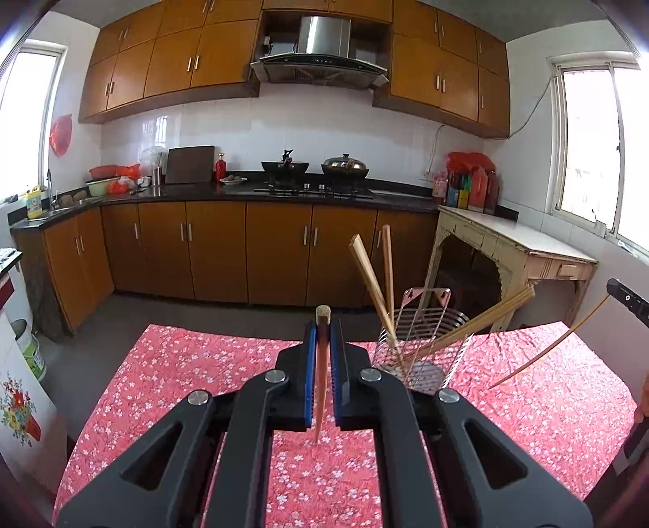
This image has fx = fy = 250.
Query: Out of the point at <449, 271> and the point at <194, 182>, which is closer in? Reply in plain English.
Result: The point at <449, 271> is nearer.
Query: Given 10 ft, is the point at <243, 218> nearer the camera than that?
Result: yes
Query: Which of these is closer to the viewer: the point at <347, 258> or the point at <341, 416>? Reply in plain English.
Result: That would be the point at <341, 416>.
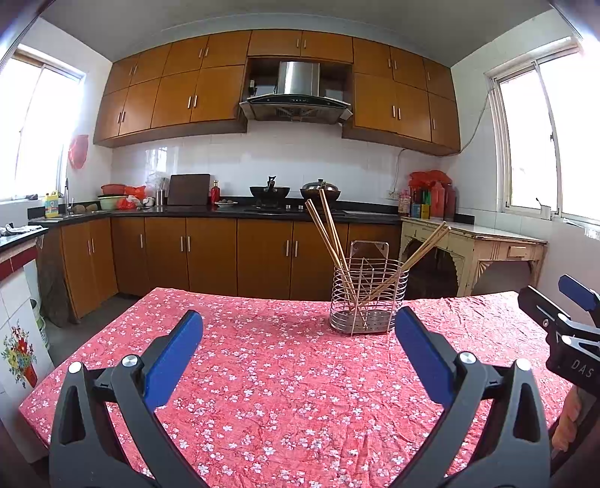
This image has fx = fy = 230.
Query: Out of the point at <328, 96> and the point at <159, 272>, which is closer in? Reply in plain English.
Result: The point at <159, 272> is nearer.
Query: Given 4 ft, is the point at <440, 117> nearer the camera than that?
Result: no
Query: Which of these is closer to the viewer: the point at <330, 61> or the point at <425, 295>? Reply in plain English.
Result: That would be the point at <425, 295>.
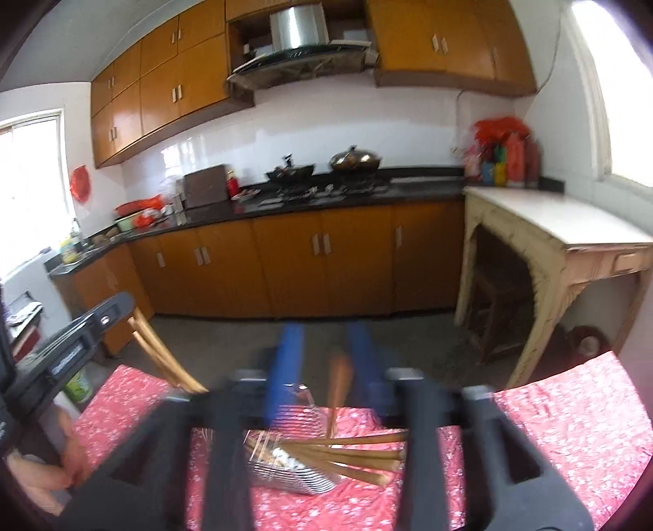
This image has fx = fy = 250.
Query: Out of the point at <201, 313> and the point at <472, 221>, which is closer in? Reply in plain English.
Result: The point at <472, 221> is nearer.
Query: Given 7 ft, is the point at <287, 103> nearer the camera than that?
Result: yes
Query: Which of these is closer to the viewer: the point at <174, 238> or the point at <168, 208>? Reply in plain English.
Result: That would be the point at <174, 238>.
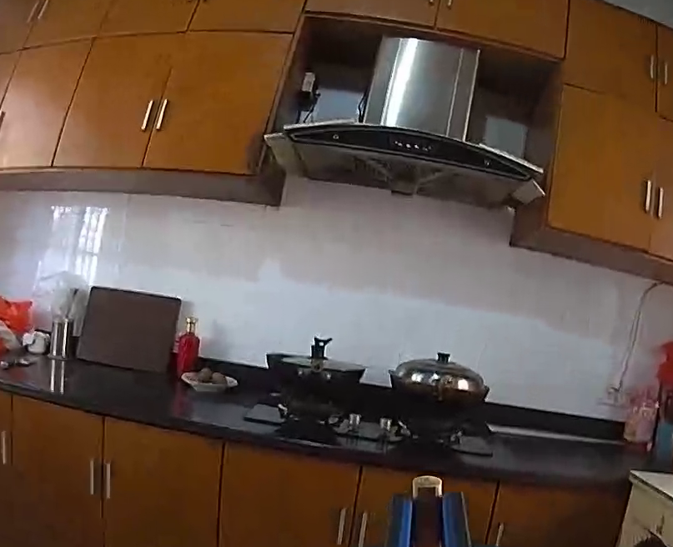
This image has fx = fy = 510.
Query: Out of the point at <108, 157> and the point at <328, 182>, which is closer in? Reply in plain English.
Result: The point at <108, 157> is nearer.
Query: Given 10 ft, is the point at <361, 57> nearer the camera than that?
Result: yes
